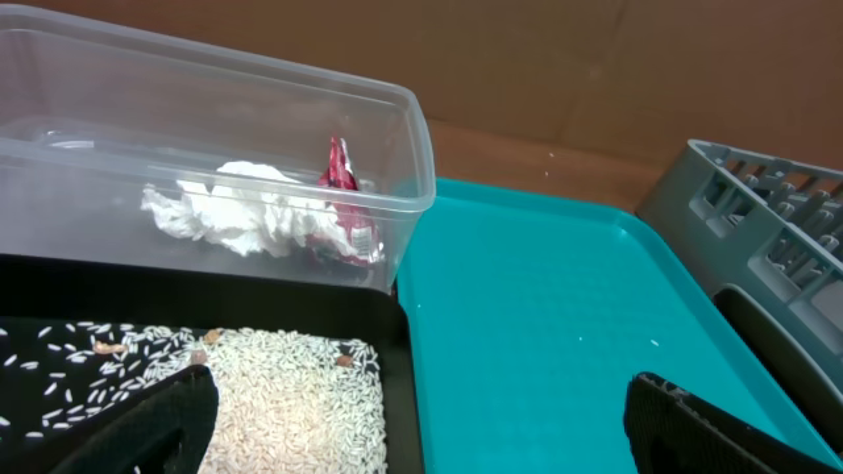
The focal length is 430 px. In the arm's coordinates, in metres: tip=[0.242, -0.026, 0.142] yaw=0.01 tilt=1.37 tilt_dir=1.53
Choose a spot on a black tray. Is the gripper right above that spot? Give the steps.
Black tray: pixel (69, 290)
Where the gripper would land: below the picture
Gap right in the picture: about -0.169 m
Gap up in the picture: about 0.113 m
Picture right, in the arm's axes = (cos(yaw), sin(yaw)) = (cos(0.01), sin(0.01)) = (1.000, 0.010)
Picture up, in the arm's axes = (-sin(yaw), cos(yaw)) = (-0.010, 1.000)
Move = gap right * picture right + gap up * picture up = -0.169 * (1.000, 0.010) + 0.113 * (-0.010, 1.000) = (-0.170, 0.111) m
Goal = tip + move = (0.242, -0.026) + (-0.170, 0.111) = (0.072, 0.085) m
Length of the move = sqrt((-0.170)^2 + 0.111^2) = 0.203 m
Lined up (within 0.02 m)? 0.203 >= 0.02, so no
